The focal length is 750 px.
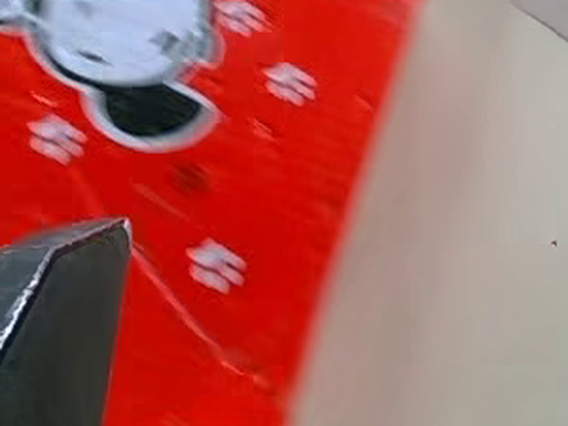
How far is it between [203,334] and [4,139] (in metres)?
0.058

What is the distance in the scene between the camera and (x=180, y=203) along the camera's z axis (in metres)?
0.157

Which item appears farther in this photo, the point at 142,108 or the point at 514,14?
the point at 514,14

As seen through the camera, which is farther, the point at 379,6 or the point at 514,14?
the point at 514,14

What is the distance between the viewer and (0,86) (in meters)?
0.160

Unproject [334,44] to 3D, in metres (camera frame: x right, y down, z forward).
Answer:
(0.012, -0.041, 0.180)

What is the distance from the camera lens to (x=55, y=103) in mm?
161

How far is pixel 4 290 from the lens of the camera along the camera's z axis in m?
0.070

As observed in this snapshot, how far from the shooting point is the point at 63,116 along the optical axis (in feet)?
0.525

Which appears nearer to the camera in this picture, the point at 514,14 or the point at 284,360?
the point at 284,360

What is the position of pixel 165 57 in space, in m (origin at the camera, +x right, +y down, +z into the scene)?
(-0.027, -0.035, 0.171)

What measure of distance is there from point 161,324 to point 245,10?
79 mm

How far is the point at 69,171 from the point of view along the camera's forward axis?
15.5 centimetres

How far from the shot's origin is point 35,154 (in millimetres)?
155

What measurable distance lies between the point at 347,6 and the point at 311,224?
6.0 cm

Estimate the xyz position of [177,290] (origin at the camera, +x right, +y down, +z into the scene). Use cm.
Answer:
(-2.1, 1.5, 15.0)

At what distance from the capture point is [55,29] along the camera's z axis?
169 millimetres

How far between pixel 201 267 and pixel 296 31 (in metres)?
0.064

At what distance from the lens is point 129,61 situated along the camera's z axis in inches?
6.63

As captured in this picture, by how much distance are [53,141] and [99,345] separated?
0.078 m

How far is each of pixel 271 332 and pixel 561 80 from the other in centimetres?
17.3
